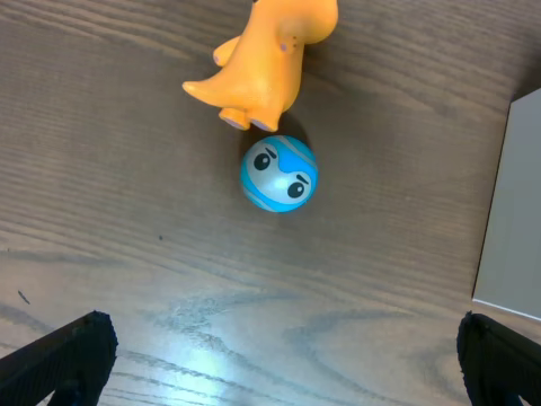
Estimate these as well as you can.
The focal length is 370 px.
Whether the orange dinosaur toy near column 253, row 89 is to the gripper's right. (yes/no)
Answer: No
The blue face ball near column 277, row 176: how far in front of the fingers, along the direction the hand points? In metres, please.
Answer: About 0.166 m
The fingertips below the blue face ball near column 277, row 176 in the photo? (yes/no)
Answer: Yes
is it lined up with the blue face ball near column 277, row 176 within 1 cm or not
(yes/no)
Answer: No
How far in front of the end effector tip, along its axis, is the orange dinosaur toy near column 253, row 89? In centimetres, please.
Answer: About 19.9 cm
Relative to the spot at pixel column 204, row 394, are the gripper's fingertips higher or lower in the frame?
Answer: Higher
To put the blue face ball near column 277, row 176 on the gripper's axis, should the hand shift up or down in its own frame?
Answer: Down
